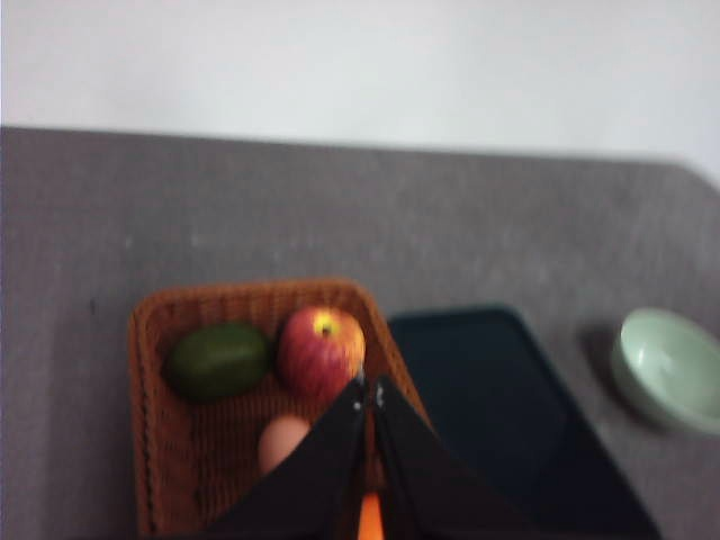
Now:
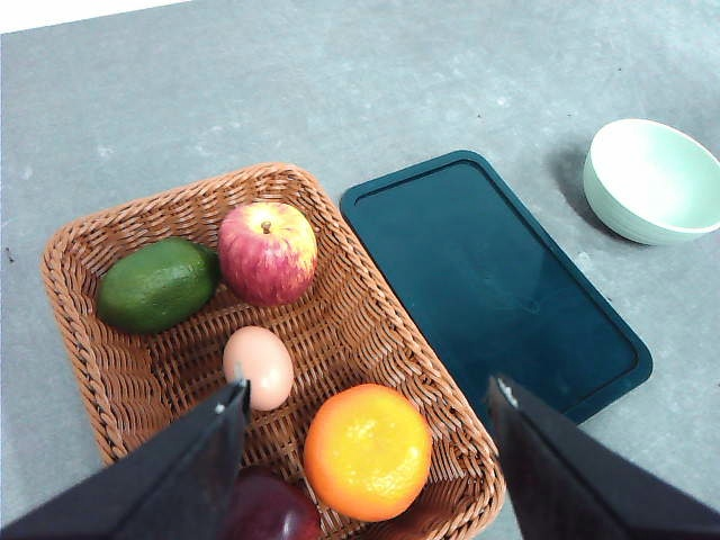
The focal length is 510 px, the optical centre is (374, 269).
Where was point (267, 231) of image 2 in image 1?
[326, 333]
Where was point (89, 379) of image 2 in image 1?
[145, 427]
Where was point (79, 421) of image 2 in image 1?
[116, 469]
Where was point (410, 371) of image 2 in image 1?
hidden
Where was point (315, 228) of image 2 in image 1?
[366, 341]
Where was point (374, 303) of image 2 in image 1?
hidden
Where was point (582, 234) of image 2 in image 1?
[605, 406]
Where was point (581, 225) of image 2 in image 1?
[605, 398]
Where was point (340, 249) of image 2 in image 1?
[385, 363]
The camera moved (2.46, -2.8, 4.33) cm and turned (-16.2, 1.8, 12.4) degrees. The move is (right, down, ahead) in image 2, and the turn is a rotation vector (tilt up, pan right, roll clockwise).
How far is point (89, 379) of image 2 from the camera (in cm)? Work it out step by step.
In image 1: (145, 427)
Lens distortion: small
Without the rotation = (145, 427) rotated by (16.2, -1.8, -12.4) degrees = (162, 325)
Parallax in x = 162 - 89 = 73 px
Pixels from centre = 162 - 374 = -212 px
Depth = (focal length * move right - pixels from centre * move ahead) / parallax = (510 * 2.46 - (-212) * 4.33) / 73 = (1254.6 - (-917.96)) / 73 = 2172.56 / 73 = 29.8 cm
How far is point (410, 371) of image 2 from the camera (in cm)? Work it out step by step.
In image 1: hidden, so can't triangulate
Estimated depth ~ 34.3 cm
